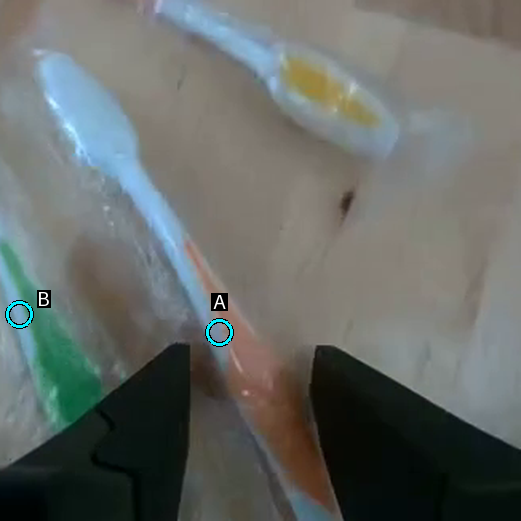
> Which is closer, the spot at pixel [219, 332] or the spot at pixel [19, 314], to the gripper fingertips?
the spot at pixel [219, 332]
